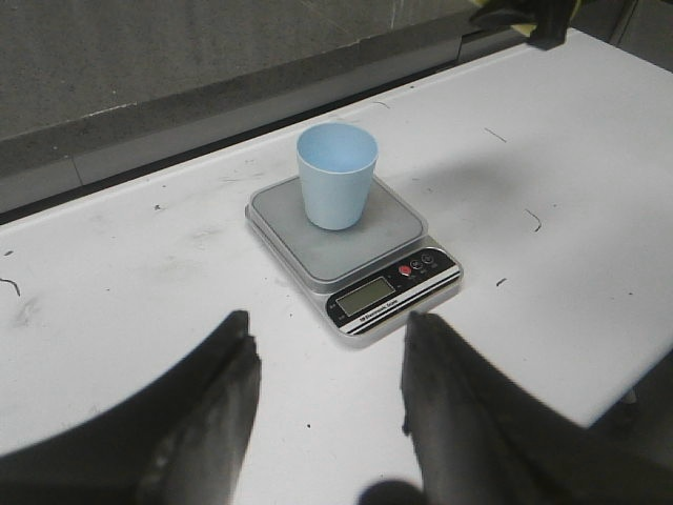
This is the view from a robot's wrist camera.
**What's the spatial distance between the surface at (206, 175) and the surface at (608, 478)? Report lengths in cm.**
Approximately 59.4cm.

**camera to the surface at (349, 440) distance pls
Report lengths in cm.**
Approximately 39.5cm.

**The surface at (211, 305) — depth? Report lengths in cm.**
Approximately 47.9cm.

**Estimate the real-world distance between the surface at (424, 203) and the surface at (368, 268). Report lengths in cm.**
Approximately 15.2cm.

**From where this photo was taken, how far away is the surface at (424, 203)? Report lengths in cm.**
Approximately 59.7cm.

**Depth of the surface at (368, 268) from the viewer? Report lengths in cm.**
Approximately 48.1cm.

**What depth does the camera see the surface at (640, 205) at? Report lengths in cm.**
Approximately 61.0cm.

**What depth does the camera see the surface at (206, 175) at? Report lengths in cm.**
Approximately 61.6cm.

